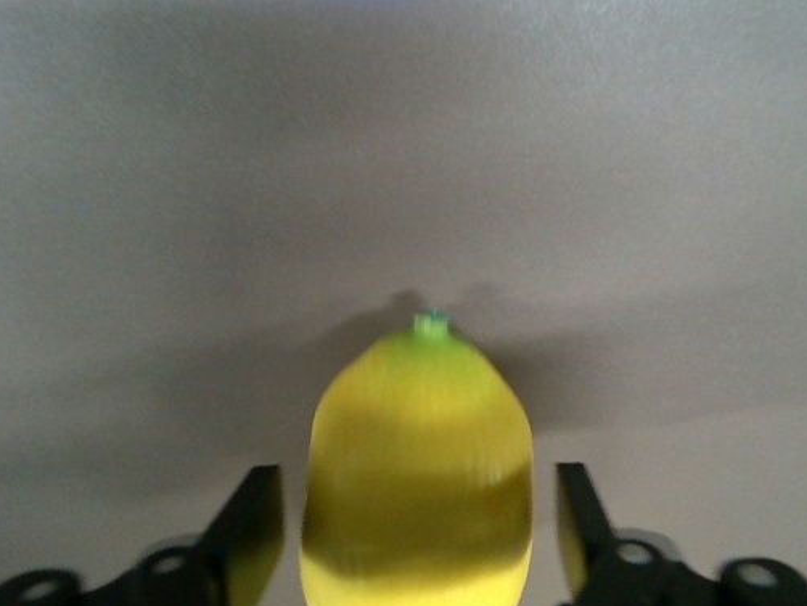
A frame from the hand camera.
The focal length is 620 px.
Prompt: Is the lemon at (x=418, y=487) within a radius of 90 mm around the gripper fingertips?
Response: yes

